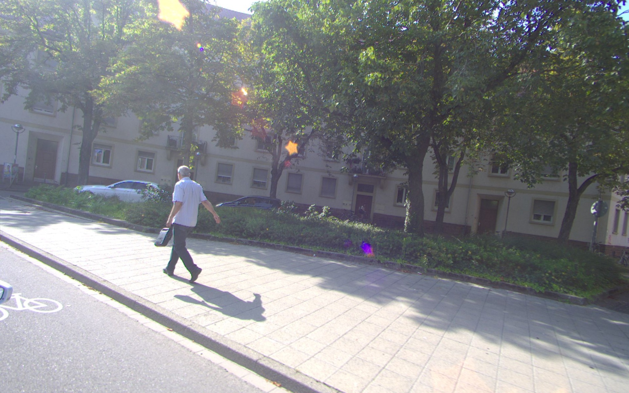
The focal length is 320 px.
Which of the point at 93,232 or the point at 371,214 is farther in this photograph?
the point at 371,214

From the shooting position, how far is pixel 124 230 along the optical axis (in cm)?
853

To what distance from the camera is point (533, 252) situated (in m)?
8.66

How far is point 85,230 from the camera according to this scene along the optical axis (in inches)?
318

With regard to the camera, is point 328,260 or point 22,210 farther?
point 22,210

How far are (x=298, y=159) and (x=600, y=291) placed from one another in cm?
2302

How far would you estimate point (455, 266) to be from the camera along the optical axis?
7135 millimetres

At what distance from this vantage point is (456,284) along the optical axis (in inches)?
255

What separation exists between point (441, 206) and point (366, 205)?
6.84m

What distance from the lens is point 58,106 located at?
23.5m

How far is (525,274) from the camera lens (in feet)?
22.2

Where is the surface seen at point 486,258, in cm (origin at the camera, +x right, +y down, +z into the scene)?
(374, 113, 709)

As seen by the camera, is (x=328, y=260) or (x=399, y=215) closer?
(x=328, y=260)

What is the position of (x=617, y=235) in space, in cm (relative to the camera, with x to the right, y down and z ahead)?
(2095, 202, 2246)

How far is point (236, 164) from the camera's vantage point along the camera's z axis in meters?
27.6

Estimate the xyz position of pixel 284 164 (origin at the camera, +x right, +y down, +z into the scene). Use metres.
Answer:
(-2.29, -2.87, 23.92)

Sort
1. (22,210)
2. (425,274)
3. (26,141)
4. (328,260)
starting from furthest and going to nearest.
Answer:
(26,141) > (22,210) > (328,260) > (425,274)

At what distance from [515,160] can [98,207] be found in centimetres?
1444

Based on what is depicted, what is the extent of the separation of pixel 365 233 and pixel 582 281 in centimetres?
491

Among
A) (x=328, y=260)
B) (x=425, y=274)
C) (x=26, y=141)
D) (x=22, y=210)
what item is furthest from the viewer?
(x=26, y=141)

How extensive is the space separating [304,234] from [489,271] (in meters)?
4.34

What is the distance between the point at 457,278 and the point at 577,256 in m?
4.24

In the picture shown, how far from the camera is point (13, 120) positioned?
73.1 ft
